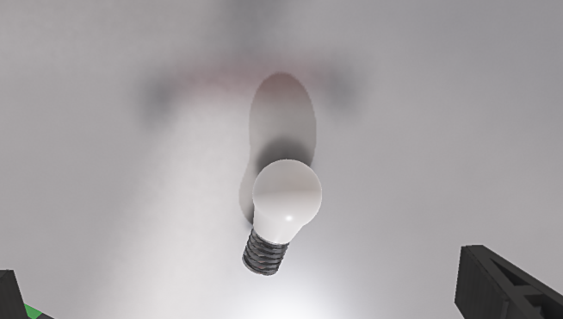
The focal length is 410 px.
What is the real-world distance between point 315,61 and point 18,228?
0.483ft

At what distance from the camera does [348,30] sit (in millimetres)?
155

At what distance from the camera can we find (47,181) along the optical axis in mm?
173

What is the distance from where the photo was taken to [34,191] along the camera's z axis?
174 mm

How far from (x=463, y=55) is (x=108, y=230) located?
16.7cm

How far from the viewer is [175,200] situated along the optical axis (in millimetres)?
179

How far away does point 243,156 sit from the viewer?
0.17 m

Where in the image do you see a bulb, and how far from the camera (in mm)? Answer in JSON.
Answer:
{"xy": [280, 212], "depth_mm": 153}

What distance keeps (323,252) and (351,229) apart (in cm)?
1.7

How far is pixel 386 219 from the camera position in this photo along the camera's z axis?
18.8 cm

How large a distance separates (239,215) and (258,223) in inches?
0.90

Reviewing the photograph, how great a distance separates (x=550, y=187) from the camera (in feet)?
0.61

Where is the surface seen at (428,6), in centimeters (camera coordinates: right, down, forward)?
(5.5, -5.7, 15.3)

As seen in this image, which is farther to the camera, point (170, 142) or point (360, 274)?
point (360, 274)

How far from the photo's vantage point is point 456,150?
17.7cm

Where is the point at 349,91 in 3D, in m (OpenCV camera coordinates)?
(0.027, -0.027, 0.164)
